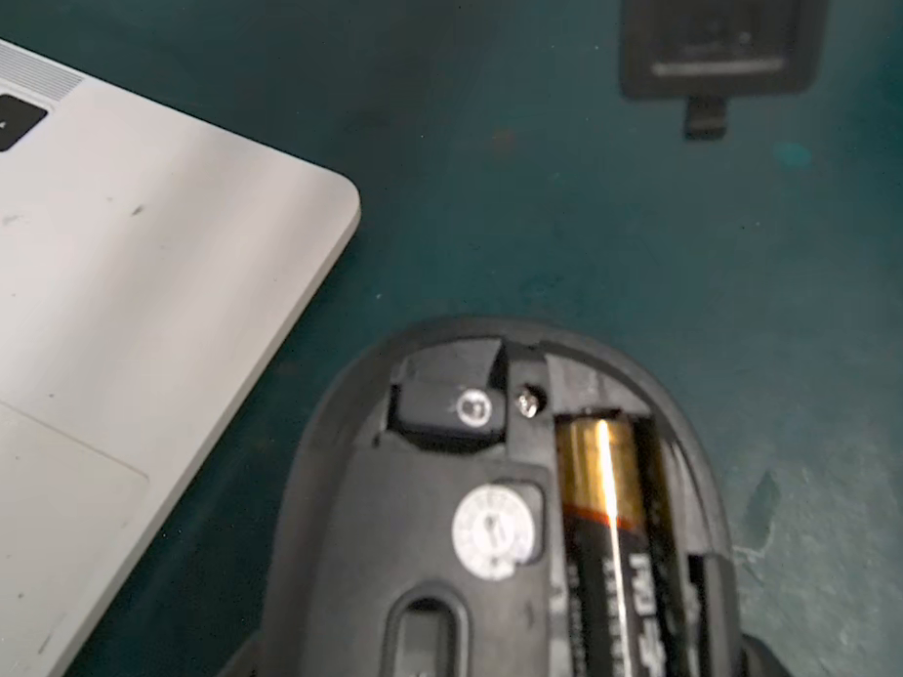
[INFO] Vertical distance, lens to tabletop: 14 cm
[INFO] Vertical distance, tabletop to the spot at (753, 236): 0 cm
